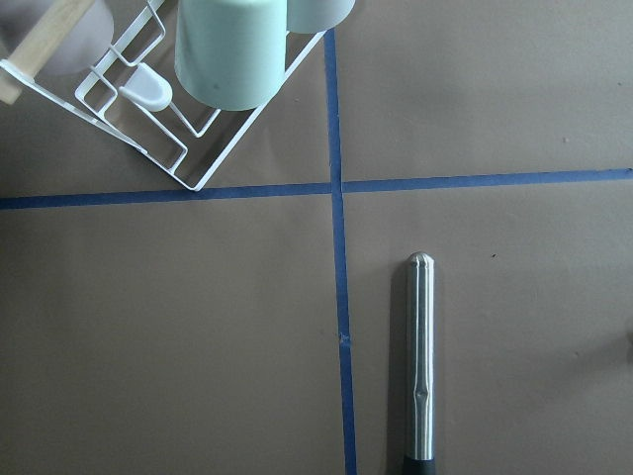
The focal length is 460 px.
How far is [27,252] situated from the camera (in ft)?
1.301

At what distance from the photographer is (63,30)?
23.7cm

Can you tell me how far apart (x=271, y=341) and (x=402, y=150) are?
7.99 inches

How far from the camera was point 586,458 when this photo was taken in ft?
1.339

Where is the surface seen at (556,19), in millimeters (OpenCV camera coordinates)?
(214, -197, 409)

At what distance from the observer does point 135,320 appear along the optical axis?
15.69 inches

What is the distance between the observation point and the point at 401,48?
1.331ft

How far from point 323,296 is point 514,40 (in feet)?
0.931

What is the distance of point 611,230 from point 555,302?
82 mm

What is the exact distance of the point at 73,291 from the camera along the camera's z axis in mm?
397

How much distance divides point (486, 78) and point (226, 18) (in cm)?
25.3

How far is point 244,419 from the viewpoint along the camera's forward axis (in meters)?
0.401

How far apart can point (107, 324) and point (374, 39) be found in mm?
341

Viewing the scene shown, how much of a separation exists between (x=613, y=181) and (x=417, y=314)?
8.42 inches

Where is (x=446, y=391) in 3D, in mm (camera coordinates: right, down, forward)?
(114, 133, 405)

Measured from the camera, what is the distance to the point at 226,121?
400mm

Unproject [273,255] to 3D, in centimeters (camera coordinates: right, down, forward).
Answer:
(-3.8, 1.4, 40.2)

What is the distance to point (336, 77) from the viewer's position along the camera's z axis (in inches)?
15.91
